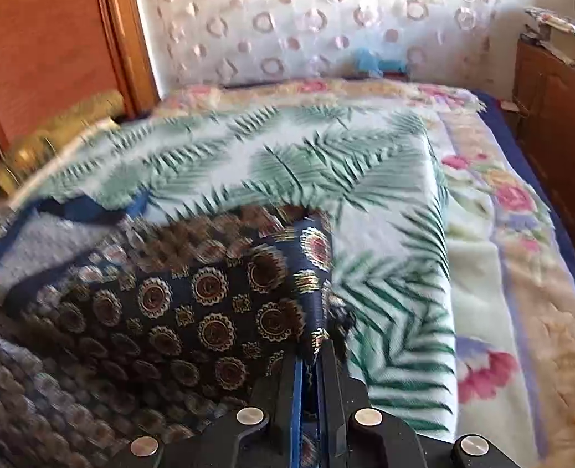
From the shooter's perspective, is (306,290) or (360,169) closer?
(306,290)

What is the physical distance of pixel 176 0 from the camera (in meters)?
1.849

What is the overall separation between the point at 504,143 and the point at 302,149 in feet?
3.003

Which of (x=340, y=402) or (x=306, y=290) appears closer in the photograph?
(x=340, y=402)

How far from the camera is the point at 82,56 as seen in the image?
1.085 meters

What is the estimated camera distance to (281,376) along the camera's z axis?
0.092 m

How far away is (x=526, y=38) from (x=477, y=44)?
323 mm

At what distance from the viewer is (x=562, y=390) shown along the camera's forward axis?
33.2 cm

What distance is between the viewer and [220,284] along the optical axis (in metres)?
0.146

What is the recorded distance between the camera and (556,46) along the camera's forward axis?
1105 millimetres

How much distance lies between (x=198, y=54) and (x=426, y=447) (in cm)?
251.0

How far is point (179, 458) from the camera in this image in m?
0.063

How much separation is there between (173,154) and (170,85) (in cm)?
223.9

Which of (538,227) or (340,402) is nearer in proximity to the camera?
(340,402)

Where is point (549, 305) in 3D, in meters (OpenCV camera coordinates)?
(0.441, 0.112, 0.445)

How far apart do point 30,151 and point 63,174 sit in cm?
9.5

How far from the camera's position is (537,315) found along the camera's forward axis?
0.436 meters

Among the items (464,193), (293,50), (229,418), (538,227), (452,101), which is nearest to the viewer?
(229,418)

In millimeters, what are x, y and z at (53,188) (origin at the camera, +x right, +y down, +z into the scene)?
(-365, -78, 440)

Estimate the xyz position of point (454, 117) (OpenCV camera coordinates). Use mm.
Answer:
(597, -438, 1091)

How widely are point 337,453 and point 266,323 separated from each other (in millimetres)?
75

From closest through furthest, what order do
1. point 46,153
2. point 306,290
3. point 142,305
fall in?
point 306,290 → point 142,305 → point 46,153

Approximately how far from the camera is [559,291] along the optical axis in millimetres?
457
